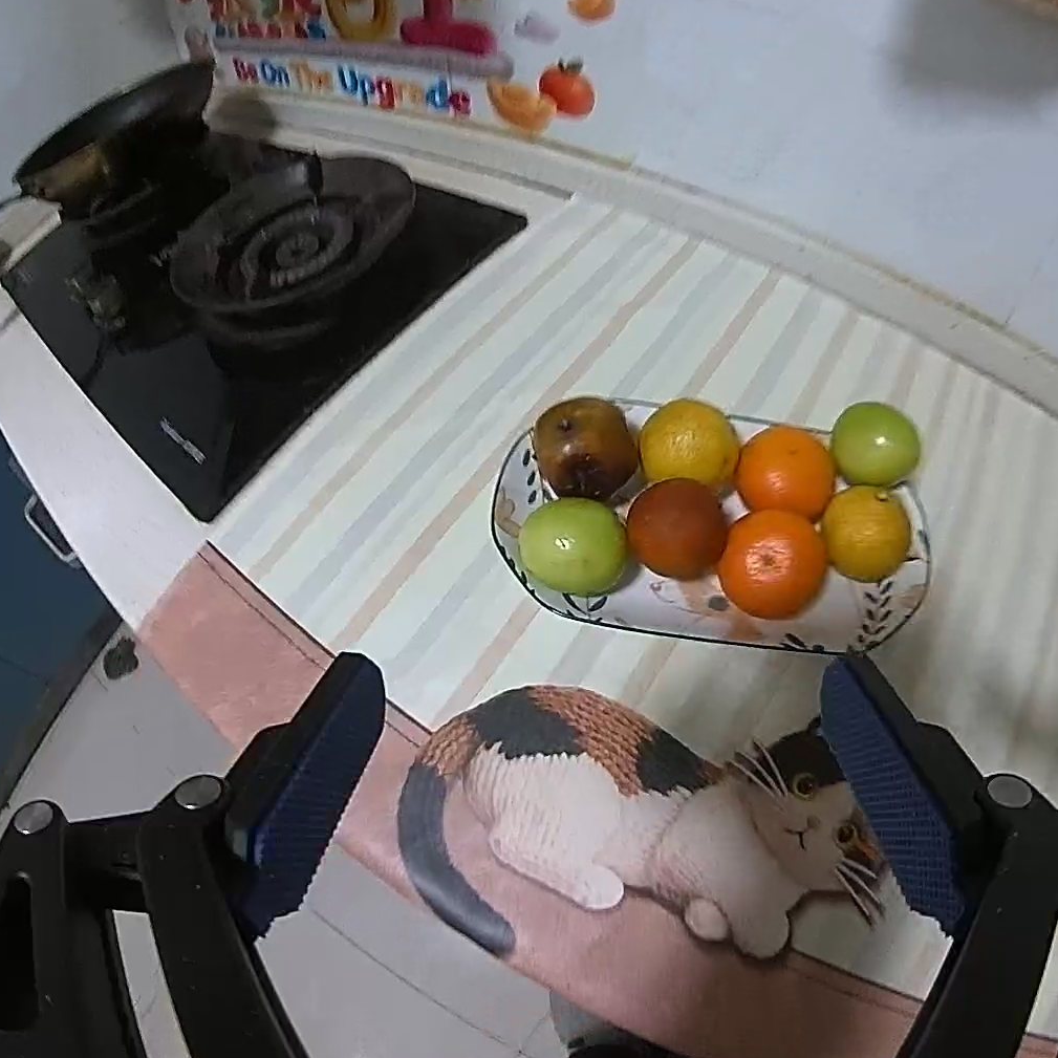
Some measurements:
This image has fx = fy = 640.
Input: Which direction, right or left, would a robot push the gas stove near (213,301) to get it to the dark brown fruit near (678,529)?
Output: right
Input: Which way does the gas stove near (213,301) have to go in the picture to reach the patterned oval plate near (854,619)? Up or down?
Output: down
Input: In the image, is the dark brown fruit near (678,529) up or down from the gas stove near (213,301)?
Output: down
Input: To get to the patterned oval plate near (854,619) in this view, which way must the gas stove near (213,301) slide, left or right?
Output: right
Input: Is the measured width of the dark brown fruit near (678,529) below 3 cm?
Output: nope
